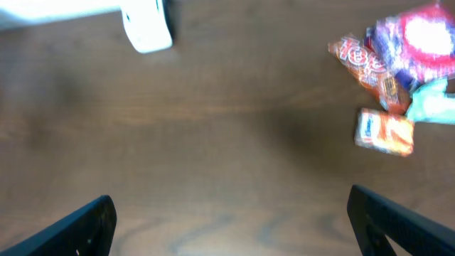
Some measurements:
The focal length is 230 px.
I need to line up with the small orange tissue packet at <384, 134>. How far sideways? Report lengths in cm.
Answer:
Right by 23.9 cm
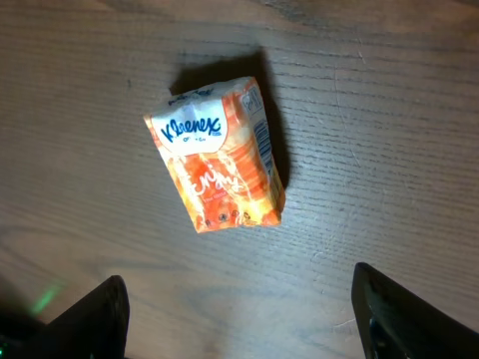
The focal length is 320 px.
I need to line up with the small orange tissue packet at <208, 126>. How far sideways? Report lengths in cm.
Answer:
Left by 1.0 cm
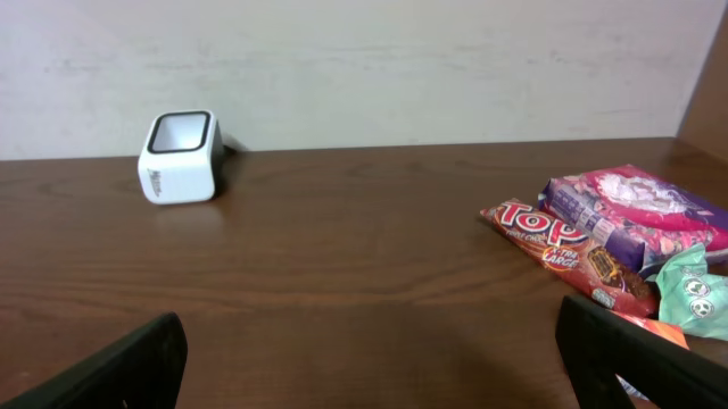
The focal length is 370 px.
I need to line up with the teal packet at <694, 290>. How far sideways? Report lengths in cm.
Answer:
Right by 24.4 cm
